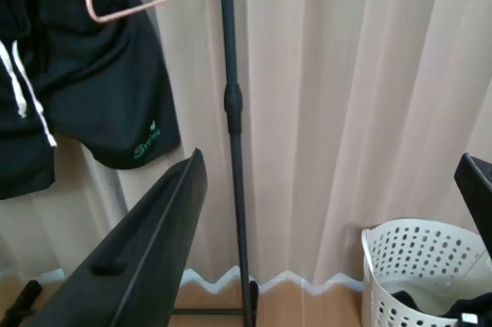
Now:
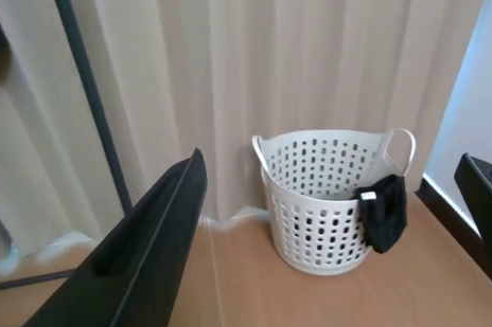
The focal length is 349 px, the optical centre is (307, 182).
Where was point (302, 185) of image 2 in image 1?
[397, 265]
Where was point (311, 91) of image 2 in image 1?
[424, 188]
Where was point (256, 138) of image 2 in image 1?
[364, 231]
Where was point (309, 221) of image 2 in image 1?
[403, 325]
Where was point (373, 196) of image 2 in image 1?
[474, 319]
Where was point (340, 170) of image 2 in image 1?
[438, 259]
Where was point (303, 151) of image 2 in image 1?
[404, 236]
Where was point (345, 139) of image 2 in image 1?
[449, 232]
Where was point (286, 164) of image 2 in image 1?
[385, 246]
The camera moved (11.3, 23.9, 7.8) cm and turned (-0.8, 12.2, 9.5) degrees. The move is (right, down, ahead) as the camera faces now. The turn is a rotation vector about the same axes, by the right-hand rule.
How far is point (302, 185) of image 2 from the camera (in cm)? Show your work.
In image 1: (397, 265)
Lens distortion: small
Without the rotation = (397, 265) rotated by (0.8, -12.2, -9.5) degrees = (332, 248)
Disparity in y = 248 - 185 = 63 px
Pixels from centre = 248 - 182 = 66 px
Depth = (focal length · move down - pixels from centre · move ahead) / disparity = (349 · 23.9 - 66 · 7.8) / 63 = (8341.1 - 514.8) / 63 = 7826.3 / 63 = 124.2 cm
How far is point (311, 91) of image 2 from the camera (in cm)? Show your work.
In image 1: (424, 188)
Lens distortion: small
Without the rotation = (424, 188) rotated by (0.8, -12.2, -9.5) degrees = (345, 170)
Disparity in y = 170 - 91 = 79 px
Pixels from centre = 170 - 182 = -12 px
Depth = (focal length · move down - pixels from centre · move ahead) / disparity = (349 · 23.9 - (-12) · 7.8) / 79 = (8341.1 - (-93.6)) / 79 = 8434.7 / 79 = 106.8 cm
